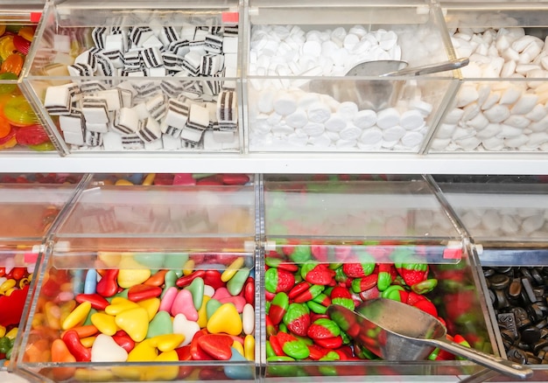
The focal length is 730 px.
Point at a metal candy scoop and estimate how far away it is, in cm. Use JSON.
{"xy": [410, 335], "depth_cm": 71.7}
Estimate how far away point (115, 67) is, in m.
0.739
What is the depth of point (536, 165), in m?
0.721
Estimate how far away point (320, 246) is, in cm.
73.9
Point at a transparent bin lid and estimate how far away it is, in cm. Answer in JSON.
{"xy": [157, 226], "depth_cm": 75.4}
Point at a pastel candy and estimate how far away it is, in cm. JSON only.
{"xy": [107, 350], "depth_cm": 72.5}
